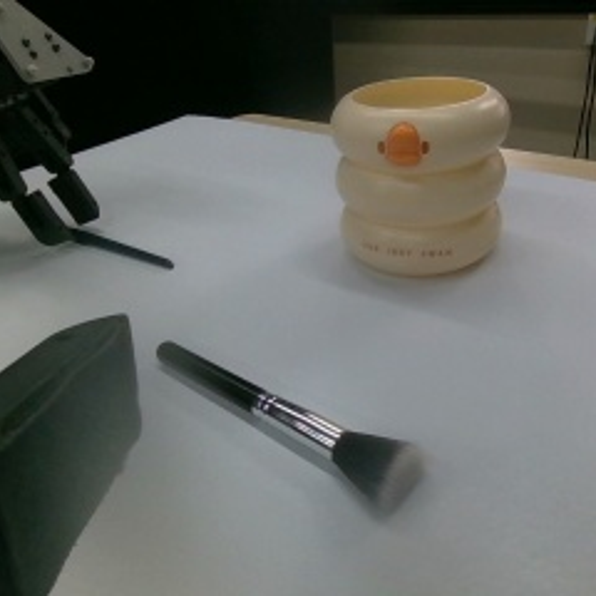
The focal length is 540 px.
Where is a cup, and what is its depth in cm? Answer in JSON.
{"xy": [418, 125], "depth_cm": 27.1}
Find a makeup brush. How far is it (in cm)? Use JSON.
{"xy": [378, 460], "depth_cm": 19.2}
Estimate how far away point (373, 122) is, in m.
0.28
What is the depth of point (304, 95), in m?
1.36
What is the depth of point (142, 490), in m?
0.21
